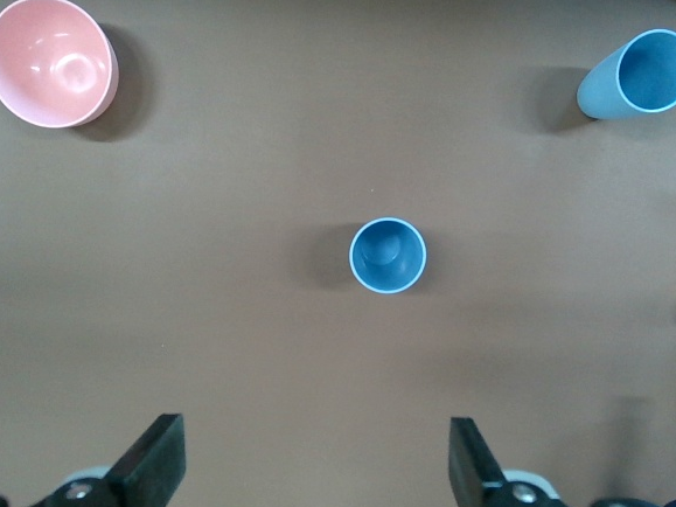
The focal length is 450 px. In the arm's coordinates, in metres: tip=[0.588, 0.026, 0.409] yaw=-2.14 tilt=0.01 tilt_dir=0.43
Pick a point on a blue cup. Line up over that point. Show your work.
Blue cup: pixel (388, 249)
Going straight down, the gripper lands at: (340, 274)
Offset right in the picture ~ 0.059 m
Offset up in the picture ~ 0.031 m
Picture right, in the arm's axes = (cos(yaw), sin(yaw)) = (cos(-2.14), sin(-2.14)) = (-0.539, -0.842)
Picture up, in the arm's axes = (-sin(yaw), cos(yaw)) = (0.842, -0.539)
Move = offset right * picture right + offset up * picture up = 0.059 * (-0.539, -0.842) + 0.031 * (0.842, -0.539) = (-0.006, -0.066) m
Target = tip + move = (0.588, 0.026) + (-0.006, -0.066) = (0.582, -0.040) m
Distance to move = sqrt((-0.006)**2 + (-0.066)**2) = 0.066 m
Lined up to begin with (within 0.02 m)? 0.066 >= 0.02, so no
